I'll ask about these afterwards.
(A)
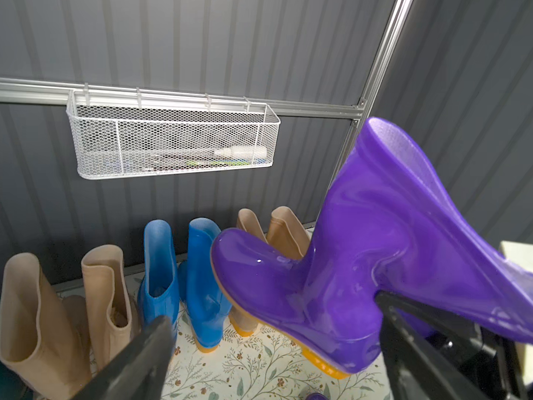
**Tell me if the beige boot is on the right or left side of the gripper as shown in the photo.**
left

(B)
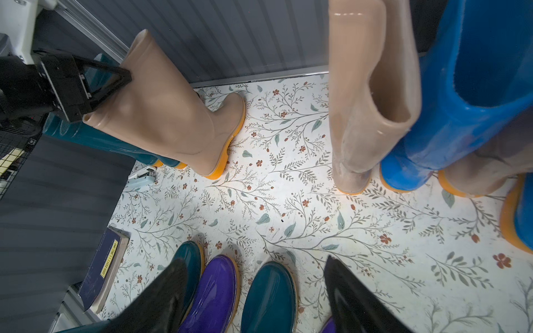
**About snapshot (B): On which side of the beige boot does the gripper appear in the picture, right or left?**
right

